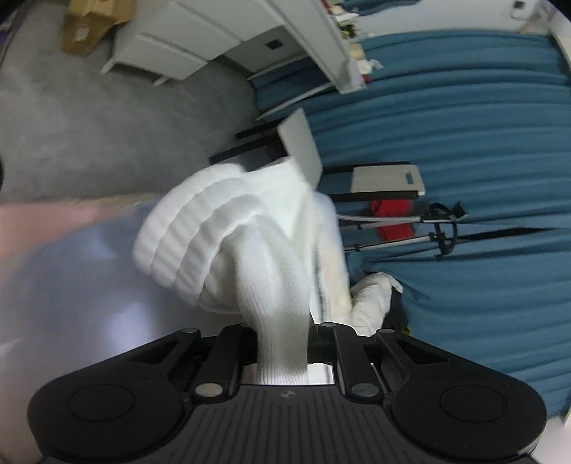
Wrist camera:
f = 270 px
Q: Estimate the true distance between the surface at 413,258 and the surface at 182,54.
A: 1.74 meters
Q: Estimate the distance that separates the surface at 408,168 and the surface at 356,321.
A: 0.89 meters
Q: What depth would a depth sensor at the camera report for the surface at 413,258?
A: 1.63 meters
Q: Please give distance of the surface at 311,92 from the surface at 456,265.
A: 1.50 meters
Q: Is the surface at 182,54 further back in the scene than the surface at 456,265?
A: no
